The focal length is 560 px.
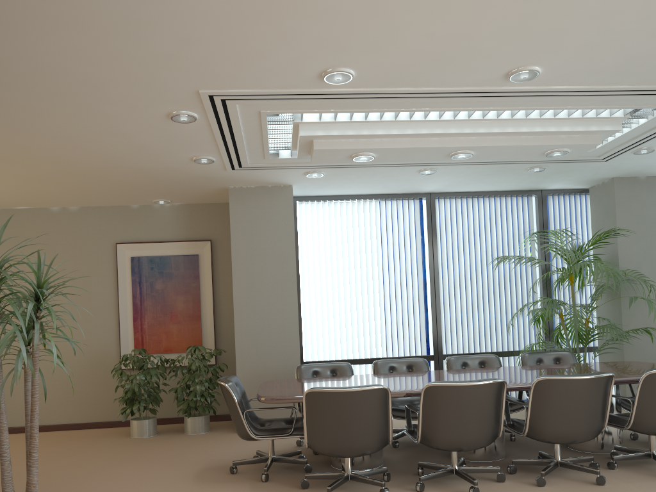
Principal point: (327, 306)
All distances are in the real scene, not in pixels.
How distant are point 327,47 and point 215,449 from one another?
14.0ft

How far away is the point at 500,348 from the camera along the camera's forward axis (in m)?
8.03

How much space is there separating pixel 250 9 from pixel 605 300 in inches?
256

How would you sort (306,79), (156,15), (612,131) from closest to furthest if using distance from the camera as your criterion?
(156,15)
(306,79)
(612,131)

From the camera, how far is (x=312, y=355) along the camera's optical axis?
7.79 meters

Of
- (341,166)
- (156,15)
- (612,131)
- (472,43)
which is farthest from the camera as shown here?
(341,166)

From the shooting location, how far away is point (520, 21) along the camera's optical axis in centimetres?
331

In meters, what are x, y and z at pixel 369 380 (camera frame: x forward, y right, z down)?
(5.32, 0.40, 0.70)

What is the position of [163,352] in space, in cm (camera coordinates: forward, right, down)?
(776, -226, 63)

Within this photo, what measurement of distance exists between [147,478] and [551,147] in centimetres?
479

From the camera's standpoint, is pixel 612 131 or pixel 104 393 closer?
pixel 612 131

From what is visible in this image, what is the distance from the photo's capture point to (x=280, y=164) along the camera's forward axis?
19.9 feet

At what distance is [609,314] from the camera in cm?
767

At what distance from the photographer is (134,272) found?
7747 mm

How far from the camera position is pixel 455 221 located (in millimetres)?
8031

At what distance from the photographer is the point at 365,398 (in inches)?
161

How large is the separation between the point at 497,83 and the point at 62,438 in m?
6.37

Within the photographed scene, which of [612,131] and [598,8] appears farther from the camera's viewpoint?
[612,131]

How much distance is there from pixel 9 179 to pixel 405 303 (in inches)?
200

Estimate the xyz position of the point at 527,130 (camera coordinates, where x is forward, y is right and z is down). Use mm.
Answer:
(5043, 1781, -1569)

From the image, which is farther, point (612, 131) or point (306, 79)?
point (612, 131)

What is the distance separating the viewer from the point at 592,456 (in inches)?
184

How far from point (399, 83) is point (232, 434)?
454cm
